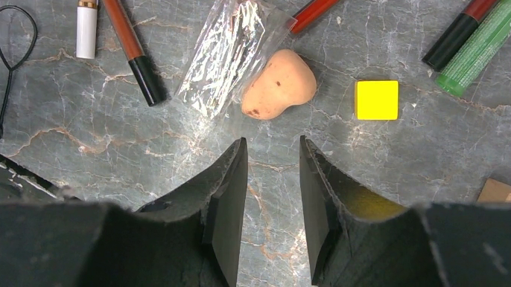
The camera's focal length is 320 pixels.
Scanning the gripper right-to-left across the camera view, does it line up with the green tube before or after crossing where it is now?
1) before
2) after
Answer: 1
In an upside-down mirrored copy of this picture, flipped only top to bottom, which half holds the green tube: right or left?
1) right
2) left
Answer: 1
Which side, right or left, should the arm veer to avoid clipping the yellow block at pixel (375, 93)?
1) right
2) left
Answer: 2
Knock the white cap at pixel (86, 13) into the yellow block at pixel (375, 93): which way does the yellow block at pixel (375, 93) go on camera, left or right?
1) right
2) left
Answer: 1
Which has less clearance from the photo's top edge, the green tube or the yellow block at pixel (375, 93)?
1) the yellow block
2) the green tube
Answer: 2
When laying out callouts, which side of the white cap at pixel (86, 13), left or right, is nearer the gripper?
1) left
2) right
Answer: 2
